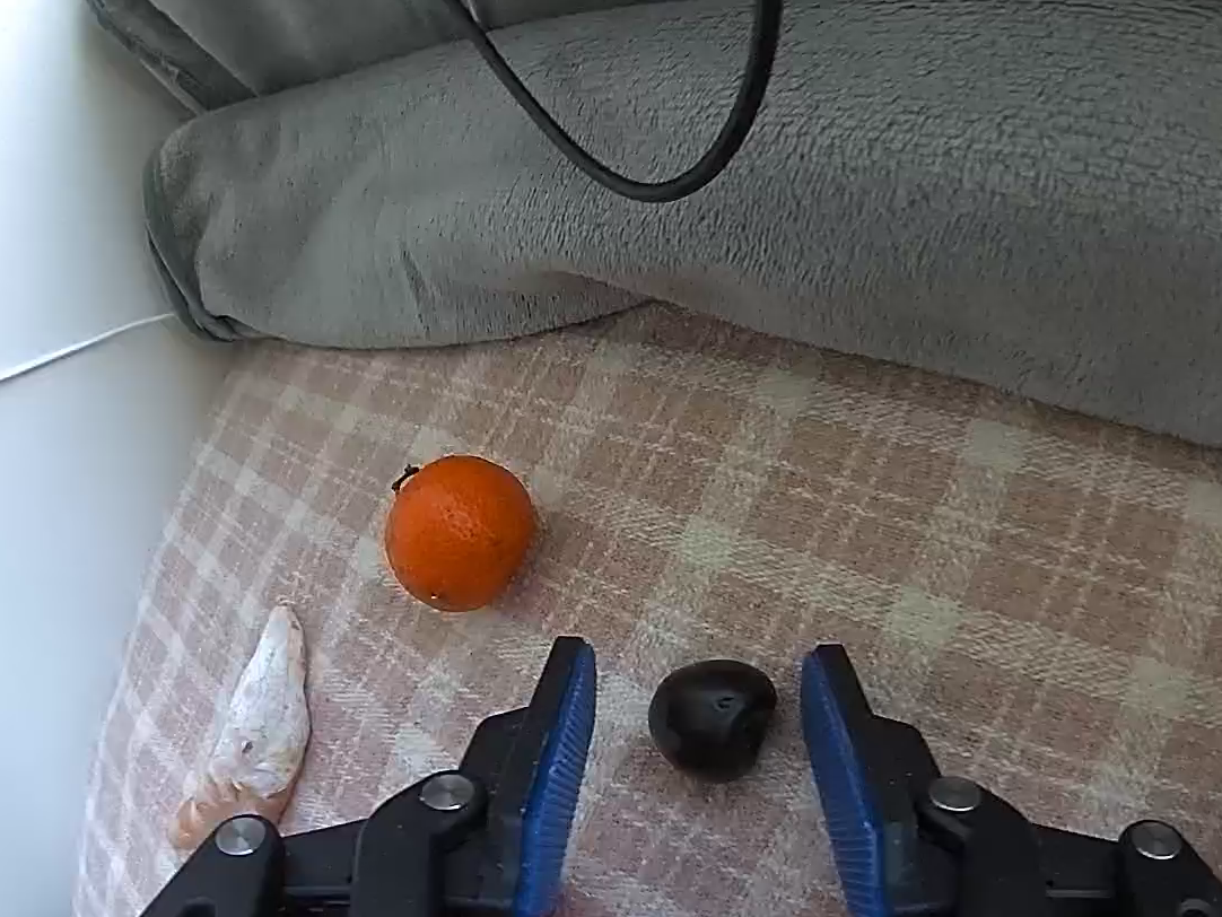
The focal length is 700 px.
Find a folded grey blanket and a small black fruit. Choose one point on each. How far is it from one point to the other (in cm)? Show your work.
Folded grey blanket: at (910, 201), depth ~ 10.1 cm
Small black fruit: at (713, 715), depth ~ 11.8 cm
Difference in the image plane ~ 9.1 cm
Depth difference = 11.8 - 10.1 = 1.7 cm
Straight-line distance = sqrt(difference in the image plane**2 + depth difference**2) = sqrt(9.1**2 + 1.7**2) = 9.3 cm
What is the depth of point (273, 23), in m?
0.175
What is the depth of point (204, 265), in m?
0.230
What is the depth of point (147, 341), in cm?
25.6
